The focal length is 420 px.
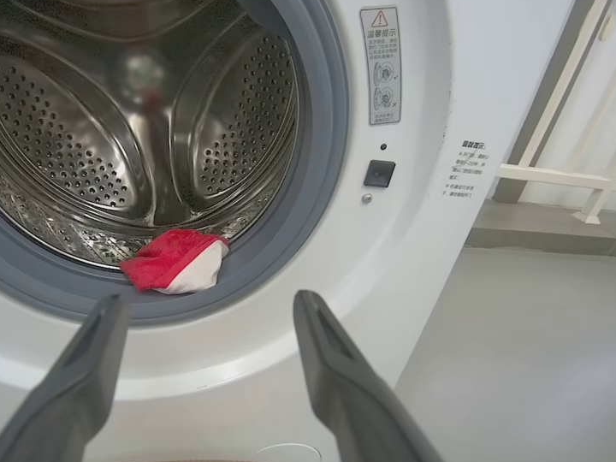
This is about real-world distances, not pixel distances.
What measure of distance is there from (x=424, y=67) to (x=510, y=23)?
2.32 inches

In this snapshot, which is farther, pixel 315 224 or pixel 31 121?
pixel 31 121

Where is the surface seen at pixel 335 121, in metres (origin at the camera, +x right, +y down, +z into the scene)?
(0.019, -0.083, 0.334)

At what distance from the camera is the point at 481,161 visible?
37.2cm

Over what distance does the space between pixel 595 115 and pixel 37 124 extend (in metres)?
1.782

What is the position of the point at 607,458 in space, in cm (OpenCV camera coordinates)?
(52.9, 40.6, 80.1)

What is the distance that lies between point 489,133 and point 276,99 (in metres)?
0.398

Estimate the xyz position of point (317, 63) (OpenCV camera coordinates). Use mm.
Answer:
(6, -117, 308)

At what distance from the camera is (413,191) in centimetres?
37.8

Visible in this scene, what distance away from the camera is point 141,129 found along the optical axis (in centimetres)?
62.8

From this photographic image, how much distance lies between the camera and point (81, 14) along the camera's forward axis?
1.750ft

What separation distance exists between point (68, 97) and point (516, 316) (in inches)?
45.40

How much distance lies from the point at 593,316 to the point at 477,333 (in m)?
0.420

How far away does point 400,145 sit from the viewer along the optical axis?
362 millimetres

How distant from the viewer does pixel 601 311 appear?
4.284 ft

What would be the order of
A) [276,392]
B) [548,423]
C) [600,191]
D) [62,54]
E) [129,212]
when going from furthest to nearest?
1. [600,191]
2. [548,423]
3. [129,212]
4. [62,54]
5. [276,392]

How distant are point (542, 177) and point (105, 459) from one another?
1.776 metres

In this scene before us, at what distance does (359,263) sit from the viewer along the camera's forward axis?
406 millimetres

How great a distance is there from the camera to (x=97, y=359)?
0.246 feet

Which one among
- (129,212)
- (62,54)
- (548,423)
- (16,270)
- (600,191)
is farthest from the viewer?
(600,191)

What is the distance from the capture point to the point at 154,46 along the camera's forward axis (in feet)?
1.900

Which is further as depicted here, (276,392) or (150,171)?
(150,171)

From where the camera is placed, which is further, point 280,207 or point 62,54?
point 62,54
